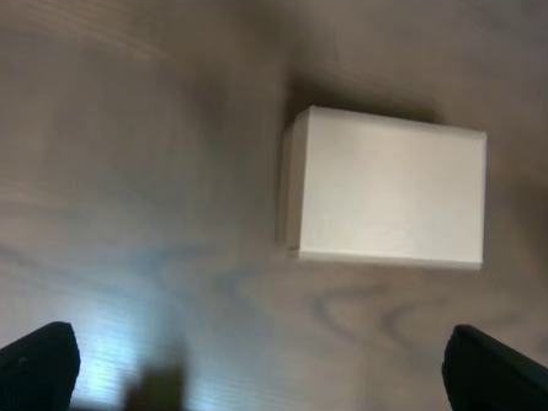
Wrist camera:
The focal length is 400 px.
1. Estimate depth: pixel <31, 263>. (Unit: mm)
404 mm
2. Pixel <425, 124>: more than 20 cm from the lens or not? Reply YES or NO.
YES
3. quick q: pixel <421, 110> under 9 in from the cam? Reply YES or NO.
NO
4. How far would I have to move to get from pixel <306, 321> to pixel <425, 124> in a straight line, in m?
0.255 m
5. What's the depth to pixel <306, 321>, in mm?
471 mm
